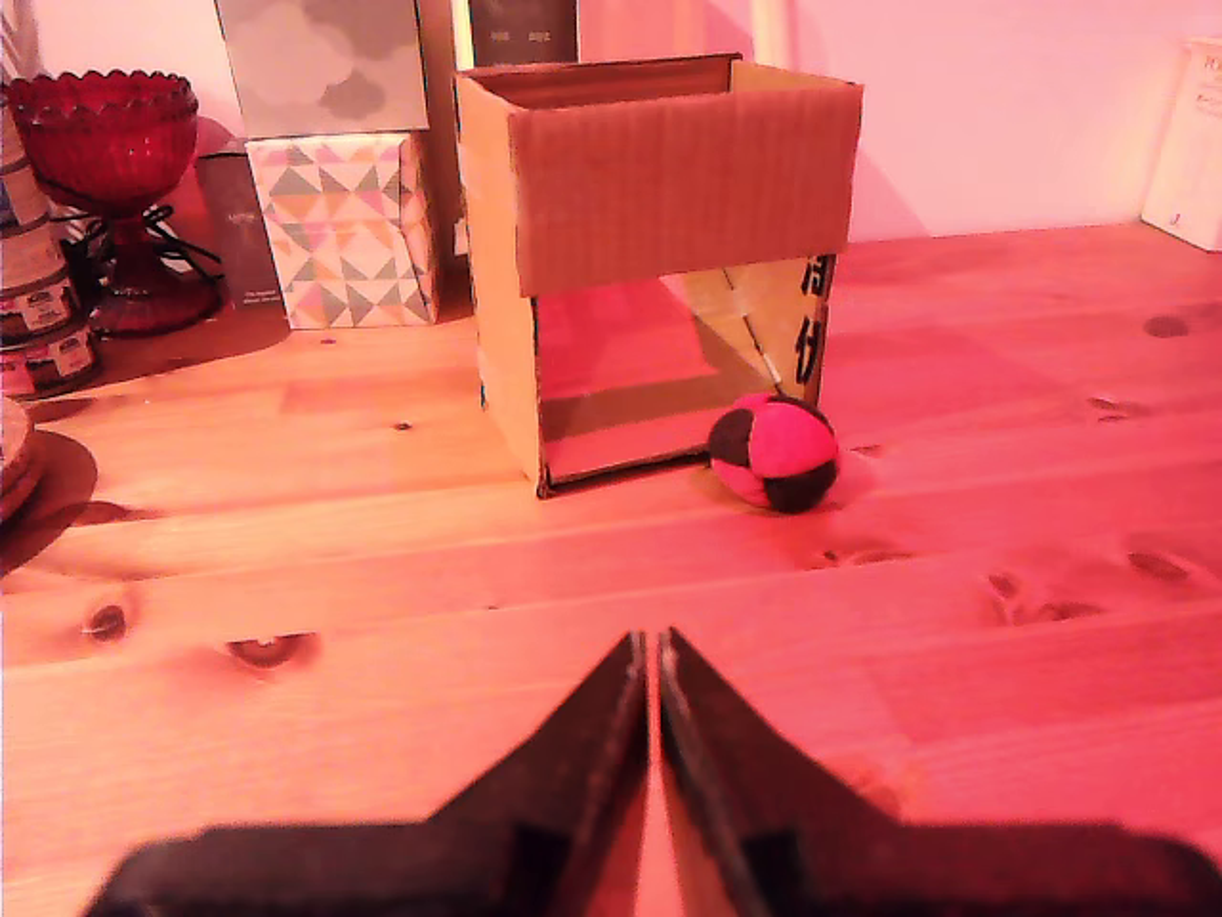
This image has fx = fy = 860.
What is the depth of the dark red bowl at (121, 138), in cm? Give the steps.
Actual span ≈ 16.0 cm
Edges: (99, 74), (128, 334)
Span in the image = √((128 - 99)² + (334 - 74)²) = 262 px
Depth = focal length · actual span / span in the image = 860 · 16.0 / 262 = 52.5 cm
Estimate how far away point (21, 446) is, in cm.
40.2
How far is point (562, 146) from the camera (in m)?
0.332
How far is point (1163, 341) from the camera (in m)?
0.535
